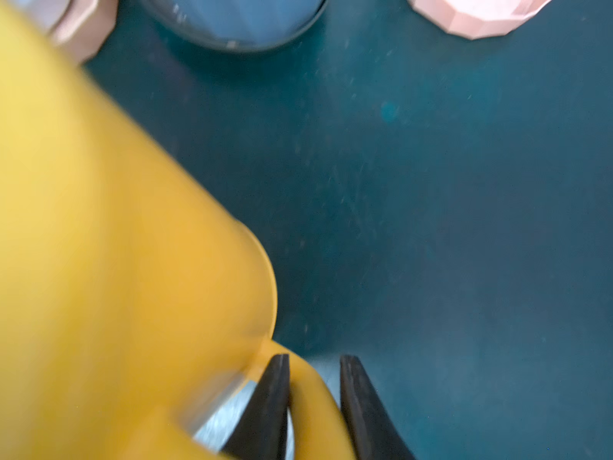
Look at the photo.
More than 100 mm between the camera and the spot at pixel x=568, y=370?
Yep
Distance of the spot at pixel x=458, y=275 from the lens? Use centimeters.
16.9 cm
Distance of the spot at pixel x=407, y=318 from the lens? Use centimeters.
16.1 cm
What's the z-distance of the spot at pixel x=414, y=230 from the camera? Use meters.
0.169 m
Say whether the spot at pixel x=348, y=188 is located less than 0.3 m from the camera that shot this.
Yep
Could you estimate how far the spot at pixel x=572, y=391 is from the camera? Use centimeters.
17.0 cm
